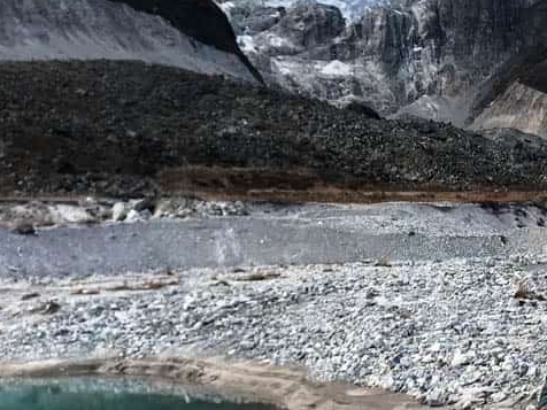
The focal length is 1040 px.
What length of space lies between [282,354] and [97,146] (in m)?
29.6

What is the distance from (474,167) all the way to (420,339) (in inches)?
1492

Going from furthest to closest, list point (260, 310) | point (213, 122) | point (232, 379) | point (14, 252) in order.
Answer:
point (213, 122) > point (14, 252) > point (260, 310) > point (232, 379)

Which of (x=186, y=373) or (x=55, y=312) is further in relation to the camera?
(x=55, y=312)

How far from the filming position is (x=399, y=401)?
15.0m

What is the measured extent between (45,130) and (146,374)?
29.1 metres

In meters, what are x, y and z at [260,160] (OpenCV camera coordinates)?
(-0.59, -2.13, 49.67)

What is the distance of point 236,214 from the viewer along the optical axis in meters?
37.9

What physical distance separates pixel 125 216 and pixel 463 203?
13513 mm

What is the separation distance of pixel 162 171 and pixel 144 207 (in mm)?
8113

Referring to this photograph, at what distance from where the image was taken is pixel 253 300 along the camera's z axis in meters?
23.7

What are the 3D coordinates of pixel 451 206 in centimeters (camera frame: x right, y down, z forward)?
(709, 6, 4119)

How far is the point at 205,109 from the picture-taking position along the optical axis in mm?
60543

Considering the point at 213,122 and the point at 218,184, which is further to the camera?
the point at 213,122

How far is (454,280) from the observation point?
2449 cm

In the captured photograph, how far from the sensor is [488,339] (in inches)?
649

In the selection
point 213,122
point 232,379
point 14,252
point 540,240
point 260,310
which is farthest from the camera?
point 213,122

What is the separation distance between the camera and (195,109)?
60358 mm

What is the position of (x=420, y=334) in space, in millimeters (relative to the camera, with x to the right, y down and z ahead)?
(2512, 2230, 17806)

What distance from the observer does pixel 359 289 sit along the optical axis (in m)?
24.1

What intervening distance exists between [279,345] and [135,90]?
44548mm

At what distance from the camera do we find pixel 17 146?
44.6 metres

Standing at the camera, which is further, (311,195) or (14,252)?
(311,195)
